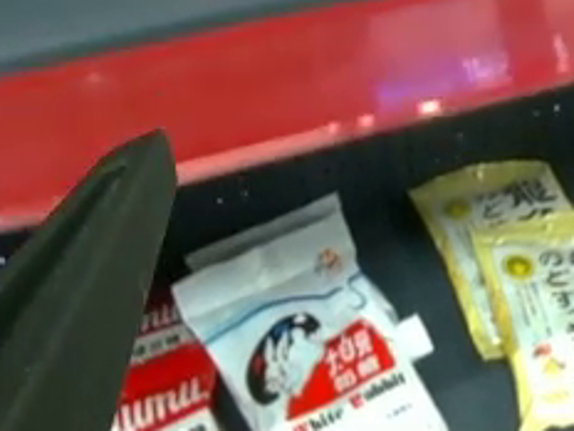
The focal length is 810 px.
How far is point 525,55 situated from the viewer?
250mm

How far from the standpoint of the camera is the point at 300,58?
9.50 inches

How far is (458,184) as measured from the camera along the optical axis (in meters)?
0.72

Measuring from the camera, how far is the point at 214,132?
24.5cm

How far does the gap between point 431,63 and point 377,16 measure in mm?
23

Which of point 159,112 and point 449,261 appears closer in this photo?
point 159,112

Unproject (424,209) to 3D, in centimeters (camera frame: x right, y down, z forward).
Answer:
(12.2, -0.4, 70.9)

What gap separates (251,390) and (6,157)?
1.215 feet

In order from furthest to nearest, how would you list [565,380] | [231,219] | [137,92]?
[231,219] > [565,380] > [137,92]

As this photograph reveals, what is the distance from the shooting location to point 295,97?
0.24m

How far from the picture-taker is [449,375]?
1.994ft

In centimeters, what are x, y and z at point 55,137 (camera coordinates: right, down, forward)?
(-6.3, -2.2, 24.0)

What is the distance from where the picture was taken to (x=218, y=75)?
240 millimetres

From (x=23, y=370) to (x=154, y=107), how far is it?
15.9 centimetres

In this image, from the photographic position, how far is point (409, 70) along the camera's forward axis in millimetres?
246

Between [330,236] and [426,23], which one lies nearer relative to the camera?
[426,23]

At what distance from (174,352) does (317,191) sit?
7.48 inches

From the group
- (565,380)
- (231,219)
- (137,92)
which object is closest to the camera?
(137,92)

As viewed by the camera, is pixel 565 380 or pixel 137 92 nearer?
pixel 137 92

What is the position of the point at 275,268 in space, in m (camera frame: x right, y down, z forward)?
(-0.007, 0.042, 0.632)

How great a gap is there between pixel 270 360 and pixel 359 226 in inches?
6.98

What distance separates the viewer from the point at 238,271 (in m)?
0.63

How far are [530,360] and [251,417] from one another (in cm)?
20.5
